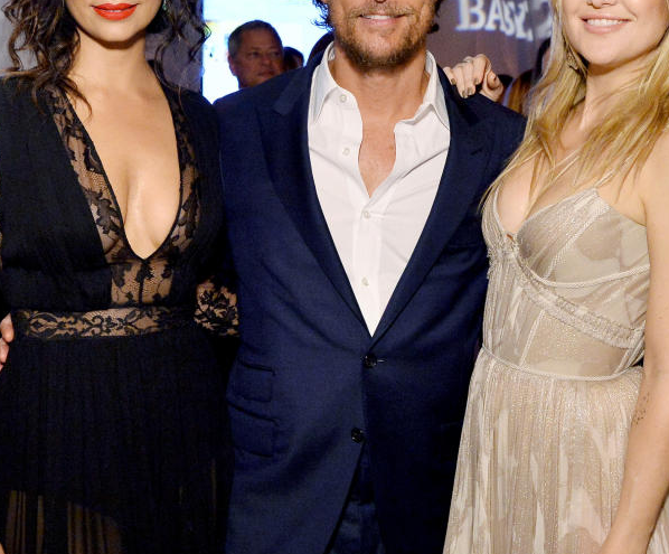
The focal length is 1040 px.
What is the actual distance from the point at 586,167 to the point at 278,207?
541 millimetres

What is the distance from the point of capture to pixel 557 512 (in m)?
1.74

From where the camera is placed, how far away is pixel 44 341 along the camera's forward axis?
1.77 m

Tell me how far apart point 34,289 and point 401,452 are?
702mm

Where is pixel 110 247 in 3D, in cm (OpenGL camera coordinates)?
(-38, 5, -176)

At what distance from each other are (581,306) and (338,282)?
411mm

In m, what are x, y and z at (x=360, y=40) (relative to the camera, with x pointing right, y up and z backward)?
(0.05, 0.45, -1.95)

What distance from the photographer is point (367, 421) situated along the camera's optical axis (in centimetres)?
183

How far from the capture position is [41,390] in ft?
5.75

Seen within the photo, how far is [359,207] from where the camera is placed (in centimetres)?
191

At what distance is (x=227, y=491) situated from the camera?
193 centimetres

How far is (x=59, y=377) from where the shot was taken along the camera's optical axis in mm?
1757

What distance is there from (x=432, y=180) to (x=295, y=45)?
4.52m

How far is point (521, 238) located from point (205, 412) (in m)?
0.64

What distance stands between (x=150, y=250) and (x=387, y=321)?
1.43ft

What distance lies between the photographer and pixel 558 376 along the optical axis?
177 cm

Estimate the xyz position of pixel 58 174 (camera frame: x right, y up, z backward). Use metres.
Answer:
(-0.47, 0.18, -1.75)

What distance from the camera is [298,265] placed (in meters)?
1.83
